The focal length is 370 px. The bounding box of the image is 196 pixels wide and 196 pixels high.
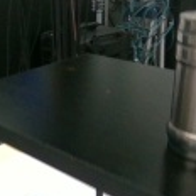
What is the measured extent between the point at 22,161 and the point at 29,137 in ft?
1.328

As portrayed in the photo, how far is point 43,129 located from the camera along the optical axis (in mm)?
254

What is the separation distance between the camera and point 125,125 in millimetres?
261

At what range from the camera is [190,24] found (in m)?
0.199

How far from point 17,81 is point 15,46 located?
6.016ft

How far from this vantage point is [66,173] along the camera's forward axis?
226mm

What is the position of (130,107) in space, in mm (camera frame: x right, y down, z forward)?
(25, 8, 293)

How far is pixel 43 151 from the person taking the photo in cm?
23.6

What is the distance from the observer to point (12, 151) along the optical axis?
66.5 cm

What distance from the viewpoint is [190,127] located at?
212 millimetres

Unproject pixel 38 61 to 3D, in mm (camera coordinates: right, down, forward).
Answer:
(-365, -215, 2215)

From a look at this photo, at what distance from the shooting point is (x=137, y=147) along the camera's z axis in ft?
0.758

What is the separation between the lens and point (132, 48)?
229.9cm

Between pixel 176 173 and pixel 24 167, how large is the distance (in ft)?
1.466

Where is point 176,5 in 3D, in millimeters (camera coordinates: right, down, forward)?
(482, -570, 2437)
